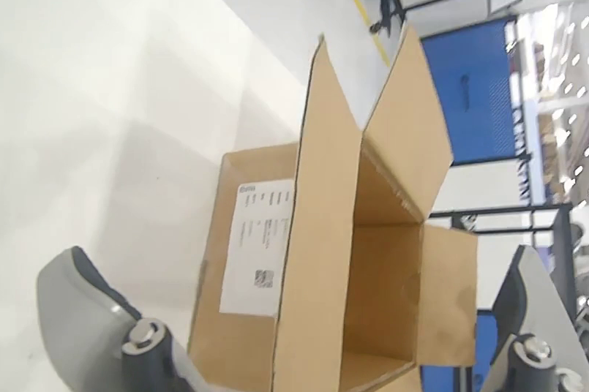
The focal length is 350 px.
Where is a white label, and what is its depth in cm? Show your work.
Position in the image: (257, 245)
Edge pixels: (248, 314), (266, 181)
Size in the image = √((266 − 248)² + (314 − 181)²) = 134 px
True size ≈ 12.7 cm
Depth = focal length × true size / size in the image = 350 × 12.7 / 134 = 33.2 cm
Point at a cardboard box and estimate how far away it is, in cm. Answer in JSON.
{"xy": [381, 277], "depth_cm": 58.0}
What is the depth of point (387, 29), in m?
3.065
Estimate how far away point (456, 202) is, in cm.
330.5
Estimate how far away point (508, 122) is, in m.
3.203
